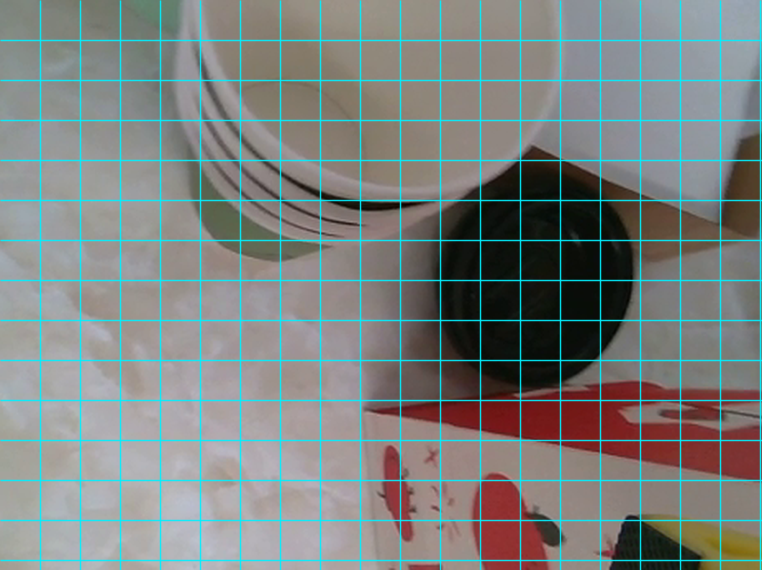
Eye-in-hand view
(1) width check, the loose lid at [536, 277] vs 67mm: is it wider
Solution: Yep
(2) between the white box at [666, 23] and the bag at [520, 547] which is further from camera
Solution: The more distant is the white box.
